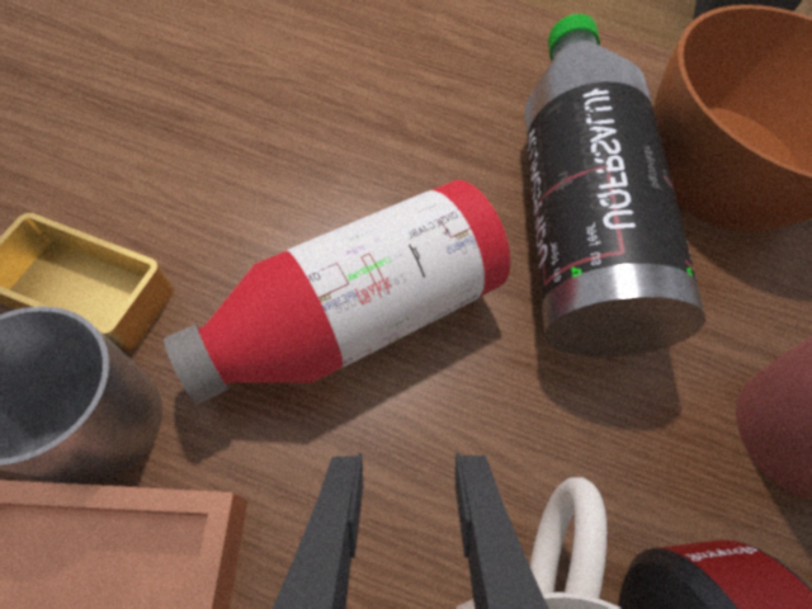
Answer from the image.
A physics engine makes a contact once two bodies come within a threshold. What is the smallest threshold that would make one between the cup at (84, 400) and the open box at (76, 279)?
0.5 centimetres
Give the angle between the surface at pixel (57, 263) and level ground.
0°
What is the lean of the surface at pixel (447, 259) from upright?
56°
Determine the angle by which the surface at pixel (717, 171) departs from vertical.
12°
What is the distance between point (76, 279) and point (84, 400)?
6.3 centimetres
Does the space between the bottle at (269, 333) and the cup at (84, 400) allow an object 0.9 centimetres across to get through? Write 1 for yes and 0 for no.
1
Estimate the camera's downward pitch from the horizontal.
63°
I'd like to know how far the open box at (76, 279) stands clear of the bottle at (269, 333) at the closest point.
2.7 centimetres
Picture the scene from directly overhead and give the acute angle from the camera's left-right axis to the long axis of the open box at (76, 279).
20°
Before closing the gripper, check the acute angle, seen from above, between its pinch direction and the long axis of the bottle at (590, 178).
87°
